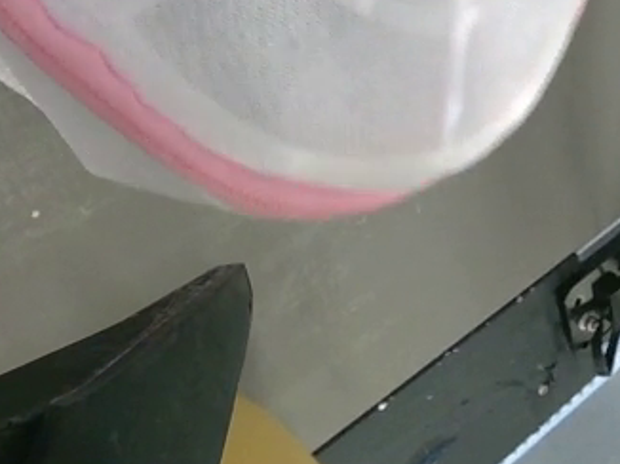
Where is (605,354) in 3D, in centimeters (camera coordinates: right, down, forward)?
(19.3, 8.1, 46.8)

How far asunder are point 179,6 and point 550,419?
0.45 meters

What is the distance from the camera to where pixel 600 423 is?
537mm

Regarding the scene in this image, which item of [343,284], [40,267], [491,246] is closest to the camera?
[40,267]

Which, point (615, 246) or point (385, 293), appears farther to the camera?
point (615, 246)

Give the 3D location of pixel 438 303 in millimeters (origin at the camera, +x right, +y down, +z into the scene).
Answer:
(69, 38, 398)

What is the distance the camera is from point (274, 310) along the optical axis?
345 millimetres

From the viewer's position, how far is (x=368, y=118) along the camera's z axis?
145mm

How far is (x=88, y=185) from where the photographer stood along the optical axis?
0.28 m

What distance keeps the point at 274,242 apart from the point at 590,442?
0.35 metres

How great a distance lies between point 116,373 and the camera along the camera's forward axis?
0.10 meters

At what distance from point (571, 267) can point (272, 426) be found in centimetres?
22.7

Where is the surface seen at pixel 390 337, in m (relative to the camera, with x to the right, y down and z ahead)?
(0.043, 0.055, 0.390)

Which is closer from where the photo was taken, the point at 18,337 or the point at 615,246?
the point at 18,337

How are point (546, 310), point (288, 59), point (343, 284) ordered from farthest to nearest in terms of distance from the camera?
point (546, 310) > point (343, 284) > point (288, 59)

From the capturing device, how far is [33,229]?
0.907 ft

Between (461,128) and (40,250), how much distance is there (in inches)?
7.16

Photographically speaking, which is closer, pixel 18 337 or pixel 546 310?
pixel 18 337

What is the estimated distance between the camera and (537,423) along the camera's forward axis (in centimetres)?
49.1

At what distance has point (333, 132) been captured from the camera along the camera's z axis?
0.14m

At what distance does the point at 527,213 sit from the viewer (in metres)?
0.40

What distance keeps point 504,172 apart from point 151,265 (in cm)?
18.5

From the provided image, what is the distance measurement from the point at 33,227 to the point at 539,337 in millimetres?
304
